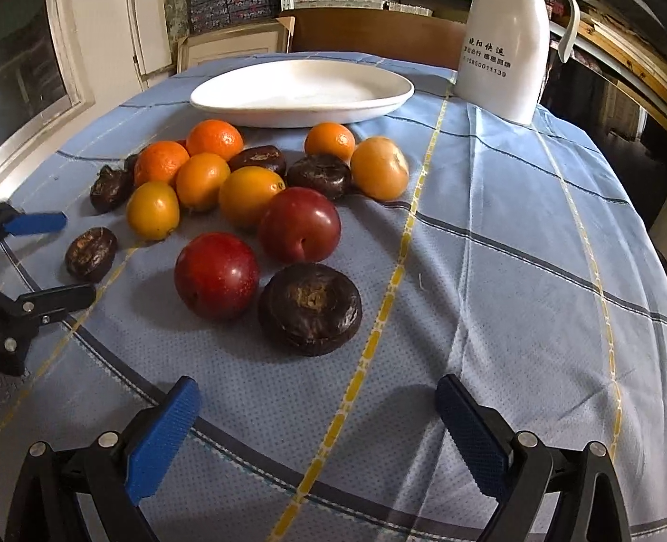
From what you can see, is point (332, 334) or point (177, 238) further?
point (177, 238)

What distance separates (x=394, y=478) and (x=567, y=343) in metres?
0.123

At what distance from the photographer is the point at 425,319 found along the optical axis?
13.3 cm

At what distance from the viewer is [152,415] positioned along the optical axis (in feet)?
0.231

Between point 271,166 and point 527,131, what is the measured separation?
0.382 m

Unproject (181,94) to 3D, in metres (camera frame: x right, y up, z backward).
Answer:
(-0.261, 0.320, -0.398)

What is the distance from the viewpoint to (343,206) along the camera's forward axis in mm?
184

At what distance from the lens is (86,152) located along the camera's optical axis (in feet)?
0.949

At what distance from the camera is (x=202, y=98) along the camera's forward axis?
27.5 cm

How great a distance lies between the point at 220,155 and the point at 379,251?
131 millimetres

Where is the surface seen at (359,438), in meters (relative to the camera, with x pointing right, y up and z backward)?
(0.011, -0.063, -0.098)

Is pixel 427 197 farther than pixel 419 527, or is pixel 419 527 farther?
pixel 427 197

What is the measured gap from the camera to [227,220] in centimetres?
16.2

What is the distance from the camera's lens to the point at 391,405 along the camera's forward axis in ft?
0.351

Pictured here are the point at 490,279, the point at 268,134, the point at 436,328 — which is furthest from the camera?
the point at 268,134

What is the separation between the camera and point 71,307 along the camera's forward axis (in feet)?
0.389

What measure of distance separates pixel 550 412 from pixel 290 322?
0.429 feet

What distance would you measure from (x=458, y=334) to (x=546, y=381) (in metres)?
0.056

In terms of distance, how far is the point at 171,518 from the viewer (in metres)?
0.069

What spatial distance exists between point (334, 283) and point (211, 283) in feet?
0.166

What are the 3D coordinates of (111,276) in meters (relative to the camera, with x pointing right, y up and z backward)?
(-0.140, 0.000, -0.146)

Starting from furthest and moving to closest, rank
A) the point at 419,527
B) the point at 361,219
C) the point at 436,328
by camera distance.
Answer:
the point at 361,219
the point at 436,328
the point at 419,527

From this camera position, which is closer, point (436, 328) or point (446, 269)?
point (436, 328)
